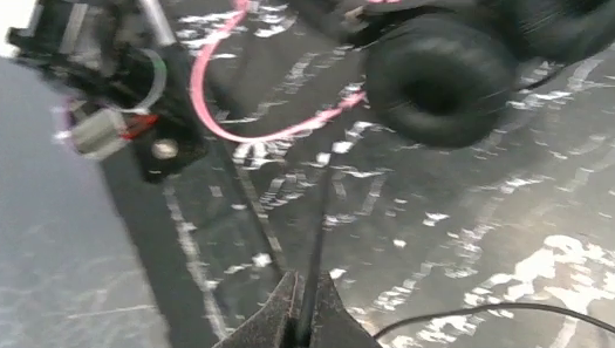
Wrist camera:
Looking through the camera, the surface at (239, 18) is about 50.6cm away.
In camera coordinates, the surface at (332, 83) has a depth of 45.9cm.
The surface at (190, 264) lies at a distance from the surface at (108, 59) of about 18.6cm.
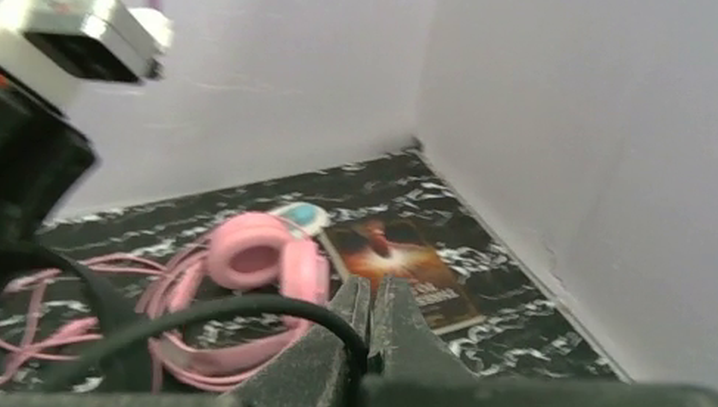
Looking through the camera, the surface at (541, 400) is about 3.2cm away.
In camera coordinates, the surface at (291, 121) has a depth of 102.0cm.
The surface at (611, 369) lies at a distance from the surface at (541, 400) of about 82.2cm.
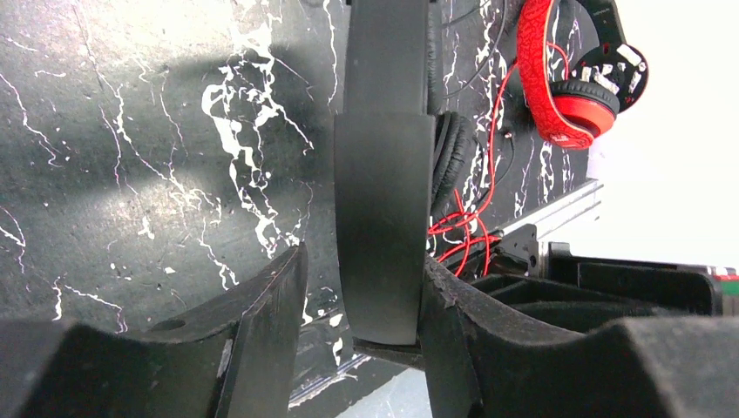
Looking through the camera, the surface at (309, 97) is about 29.5cm away.
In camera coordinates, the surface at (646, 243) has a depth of 59.9cm.
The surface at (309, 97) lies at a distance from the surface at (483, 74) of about 20.9cm.
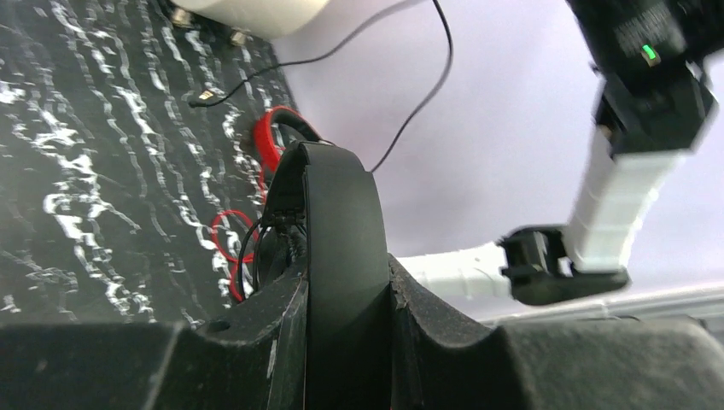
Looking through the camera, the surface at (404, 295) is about 9.5cm away.
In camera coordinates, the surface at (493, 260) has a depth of 49.5cm.
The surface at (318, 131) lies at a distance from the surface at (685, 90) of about 67.4cm.
